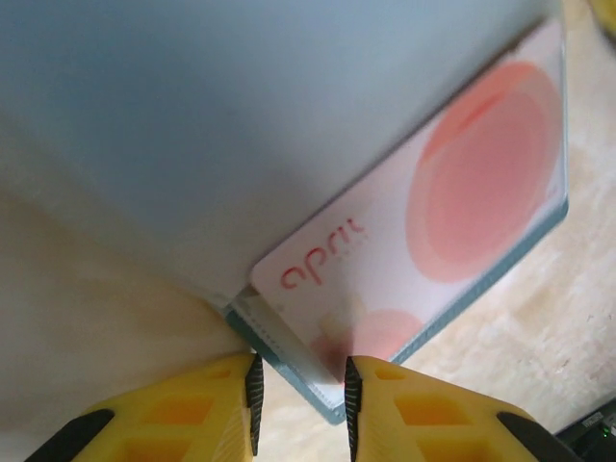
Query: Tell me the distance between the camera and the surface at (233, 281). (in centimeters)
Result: 8.0
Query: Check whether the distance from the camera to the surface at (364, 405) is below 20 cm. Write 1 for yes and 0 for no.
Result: 1
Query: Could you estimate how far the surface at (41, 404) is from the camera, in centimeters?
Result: 7.1
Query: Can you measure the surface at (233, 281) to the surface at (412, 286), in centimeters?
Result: 5.1
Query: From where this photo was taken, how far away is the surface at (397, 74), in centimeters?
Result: 7.7
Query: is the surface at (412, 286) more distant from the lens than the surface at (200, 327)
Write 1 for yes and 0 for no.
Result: 1
